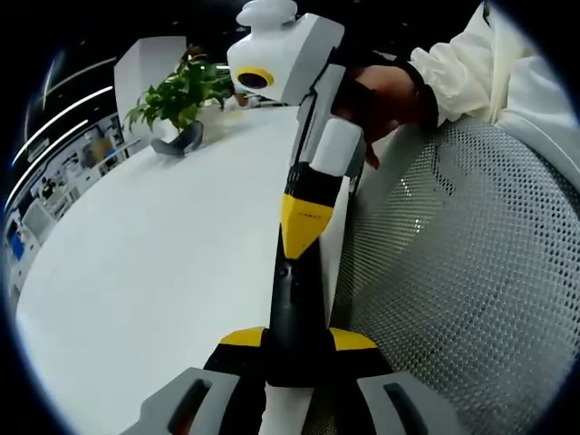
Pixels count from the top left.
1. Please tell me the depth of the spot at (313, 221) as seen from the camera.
4.4 inches
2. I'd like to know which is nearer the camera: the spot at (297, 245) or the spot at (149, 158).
the spot at (297, 245)
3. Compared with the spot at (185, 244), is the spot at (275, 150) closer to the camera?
no
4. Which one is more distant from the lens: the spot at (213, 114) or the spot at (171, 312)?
the spot at (213, 114)
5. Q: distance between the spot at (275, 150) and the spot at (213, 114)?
12.3 inches
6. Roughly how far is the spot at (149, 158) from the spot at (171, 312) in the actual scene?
28.2 inches
